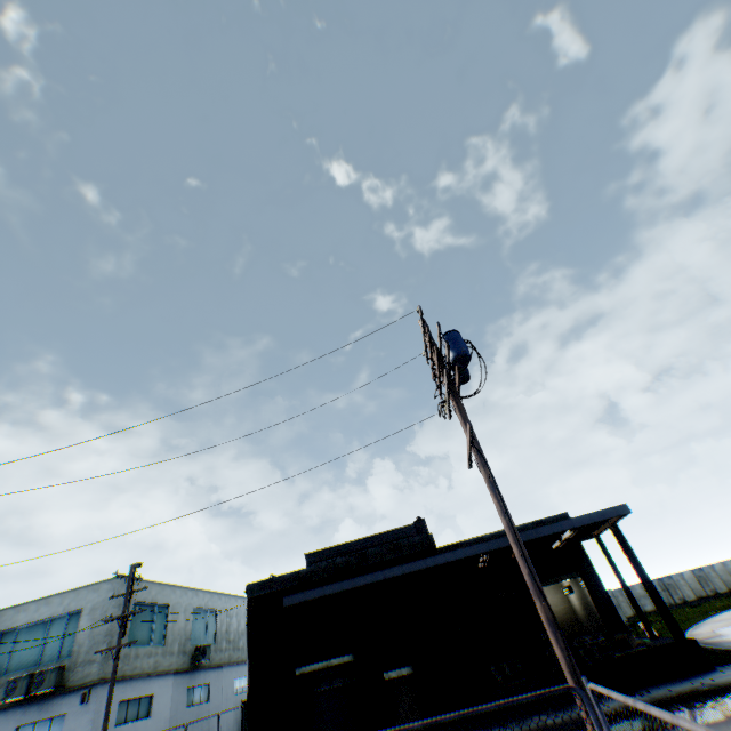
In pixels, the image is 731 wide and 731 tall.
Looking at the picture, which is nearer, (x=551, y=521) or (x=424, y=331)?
(x=424, y=331)

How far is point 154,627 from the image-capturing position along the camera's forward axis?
2436 centimetres

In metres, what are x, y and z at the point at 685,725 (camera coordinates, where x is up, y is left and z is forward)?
(-2.58, -2.29, 2.62)

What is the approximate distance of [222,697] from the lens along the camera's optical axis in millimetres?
28766

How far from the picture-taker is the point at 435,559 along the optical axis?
1656 centimetres

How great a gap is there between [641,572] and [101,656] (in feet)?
92.6

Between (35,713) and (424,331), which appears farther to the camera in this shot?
(35,713)

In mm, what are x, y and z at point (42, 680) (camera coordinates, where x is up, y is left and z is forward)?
(-16936, 17367, 19672)

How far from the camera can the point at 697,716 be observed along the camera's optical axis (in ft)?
34.3

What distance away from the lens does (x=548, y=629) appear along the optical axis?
5879 mm

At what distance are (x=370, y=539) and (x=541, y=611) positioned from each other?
688 inches

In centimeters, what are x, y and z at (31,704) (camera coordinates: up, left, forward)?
(-1846, 1821, 1992)

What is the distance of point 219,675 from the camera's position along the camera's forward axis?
29.2 metres

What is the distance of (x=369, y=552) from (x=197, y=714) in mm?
20668

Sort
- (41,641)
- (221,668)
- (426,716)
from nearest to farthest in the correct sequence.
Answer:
(426,716) < (41,641) < (221,668)

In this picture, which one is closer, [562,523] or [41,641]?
[562,523]

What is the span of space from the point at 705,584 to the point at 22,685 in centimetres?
6349

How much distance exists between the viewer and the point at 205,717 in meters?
26.4

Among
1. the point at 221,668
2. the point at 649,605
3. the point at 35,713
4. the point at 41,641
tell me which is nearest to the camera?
the point at 35,713

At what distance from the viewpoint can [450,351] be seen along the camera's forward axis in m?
8.76

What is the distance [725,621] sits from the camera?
2456cm

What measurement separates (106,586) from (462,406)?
26.4 m

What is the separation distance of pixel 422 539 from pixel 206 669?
75.4 ft
